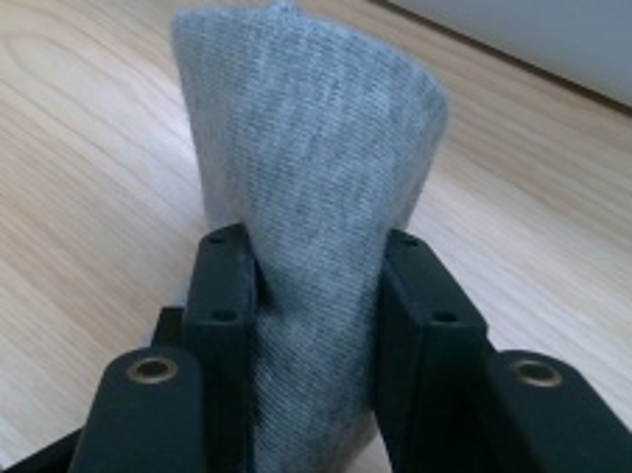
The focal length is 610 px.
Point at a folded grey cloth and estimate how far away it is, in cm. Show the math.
Pixel: (309, 186)
Edge pixels: (304, 13), (340, 470)
Size in the image = √((340 - 304)² + (470 - 13)²) = 458 px
True size ≈ 6.7 cm
Distance from the camera = focal length · true size / size in the image = 610 · 6.7 / 458 = 8.9 cm
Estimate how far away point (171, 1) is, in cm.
16.7
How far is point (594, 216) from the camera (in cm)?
14.6
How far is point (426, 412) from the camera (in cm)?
7.8
